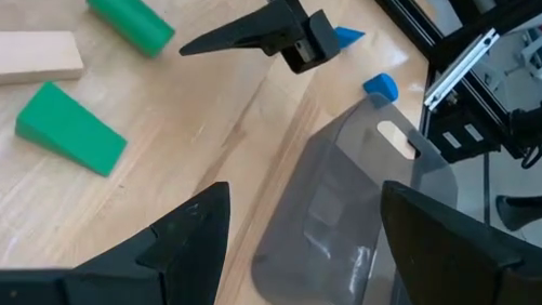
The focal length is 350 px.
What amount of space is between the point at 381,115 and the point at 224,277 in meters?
0.20

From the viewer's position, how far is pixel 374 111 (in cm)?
32.9

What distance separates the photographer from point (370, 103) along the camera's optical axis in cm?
32.0

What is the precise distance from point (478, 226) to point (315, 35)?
0.603 feet

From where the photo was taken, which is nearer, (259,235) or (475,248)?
(475,248)

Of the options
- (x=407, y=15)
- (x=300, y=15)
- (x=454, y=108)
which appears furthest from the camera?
(x=454, y=108)

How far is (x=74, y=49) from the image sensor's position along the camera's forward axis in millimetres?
236

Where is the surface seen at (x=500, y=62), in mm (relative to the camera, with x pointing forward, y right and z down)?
(2784, 1852, -730)

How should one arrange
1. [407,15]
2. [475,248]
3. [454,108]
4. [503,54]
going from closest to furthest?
[475,248]
[407,15]
[454,108]
[503,54]

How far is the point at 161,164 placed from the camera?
26.0 cm

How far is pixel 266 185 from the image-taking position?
0.31 metres

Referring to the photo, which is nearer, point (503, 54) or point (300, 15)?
point (300, 15)

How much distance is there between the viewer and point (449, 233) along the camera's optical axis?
0.237ft

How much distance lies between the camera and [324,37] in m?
0.23

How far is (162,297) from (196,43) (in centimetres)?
19.6

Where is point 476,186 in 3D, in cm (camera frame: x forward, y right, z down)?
(238.7, 140.4, 23.2)

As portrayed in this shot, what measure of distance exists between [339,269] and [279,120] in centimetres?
15.1

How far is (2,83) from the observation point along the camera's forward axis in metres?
0.21

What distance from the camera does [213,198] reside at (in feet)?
0.30

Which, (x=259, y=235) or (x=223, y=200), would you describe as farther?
(x=259, y=235)

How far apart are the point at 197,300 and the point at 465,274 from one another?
0.06 metres

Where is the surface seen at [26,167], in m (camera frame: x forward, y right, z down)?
(0.209, -0.147, 0.009)

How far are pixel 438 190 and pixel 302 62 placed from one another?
19.6 cm
